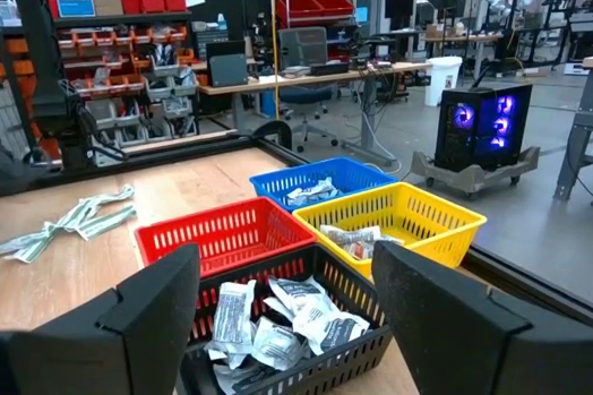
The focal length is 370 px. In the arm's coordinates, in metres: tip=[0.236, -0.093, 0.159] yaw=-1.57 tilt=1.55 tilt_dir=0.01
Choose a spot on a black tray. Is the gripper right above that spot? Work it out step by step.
Black tray: pixel (324, 371)
Going straight down, the gripper lands: below the image
Gap right in the image ≈ 0.027 m
Gap up in the image ≈ 0.085 m
Image right, in the arm's axes = (cos(yaw), sin(yaw)) = (cos(-1.57), sin(-1.57)) = (0.001, -1.000)
Image up, in the arm's axes = (-sin(yaw), cos(yaw)) = (1.000, 0.001)
Move = gap right × image right + gap up × image up = 0.027 × (0.001, -1.000) + 0.085 × (1.000, 0.001) = (0.085, -0.027) m
Target = tip + move = (0.236, -0.093) + (0.085, -0.027) = (0.321, -0.120) m
Length of the move = √(0.085² + (-0.027)²) = 0.089 m
Lined up (within 0.02 m)? 0.089 ≥ 0.02, so no
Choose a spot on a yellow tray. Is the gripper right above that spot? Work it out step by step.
Yellow tray: pixel (435, 225)
Going straight down, the gripper lands: below the image
Gap right in the image ≈ 0.175 m
Gap up in the image ≈ 0.256 m
Image right, in the arm's axes = (cos(yaw), sin(yaw)) = (cos(-1.57), sin(-1.57)) = (0.001, -1.000)
Image up, in the arm's axes = (-sin(yaw), cos(yaw)) = (1.000, 0.001)
Move = gap right × image right + gap up × image up = 0.175 × (0.001, -1.000) + 0.256 × (1.000, 0.001) = (0.256, -0.175) m
Target = tip + move = (0.236, -0.093) + (0.256, -0.175) = (0.492, -0.268) m
Length of the move = √(0.256² + (-0.175)²) = 0.310 m
Lined up (within 0.02 m)? 0.310 ≥ 0.02, so no
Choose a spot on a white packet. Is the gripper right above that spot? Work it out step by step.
White packet: pixel (278, 350)
Going straight down, the gripper lands: below the image
Gap right in the image ≈ -0.001 m
Gap up in the image ≈ 0.102 m
Image right, in the arm's axes = (cos(yaw), sin(yaw)) = (cos(-1.57), sin(-1.57)) = (0.001, -1.000)
Image up, in the arm's axes = (-sin(yaw), cos(yaw)) = (1.000, 0.001)
Move = gap right × image right + gap up × image up = -0.001 × (0.001, -1.000) + 0.102 × (1.000, 0.001) = (0.102, 0.001) m
Target = tip + move = (0.236, -0.093) + (0.102, 0.001) = (0.338, -0.092) m
Length of the move = √(0.102² + 0.001²) = 0.102 m
Lined up (within 0.02 m)? 0.102 ≥ 0.02, so no
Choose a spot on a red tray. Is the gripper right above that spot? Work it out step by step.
Red tray: pixel (243, 231)
Going straight down, the gripper lands: below the image
Gap right in the image ≈ -0.029 m
Gap up in the image ≈ 0.283 m
Image right, in the arm's axes = (cos(yaw), sin(yaw)) = (cos(-1.57), sin(-1.57)) = (0.001, -1.000)
Image up, in the arm's axes = (-sin(yaw), cos(yaw)) = (1.000, 0.001)
Move = gap right × image right + gap up × image up = -0.029 × (0.001, -1.000) + 0.283 × (1.000, 0.001) = (0.283, 0.029) m
Target = tip + move = (0.236, -0.093) + (0.283, 0.029) = (0.519, -0.064) m
Length of the move = √(0.283² + 0.029²) = 0.284 m
Lined up (within 0.02 m)? 0.284 ≥ 0.02, so no
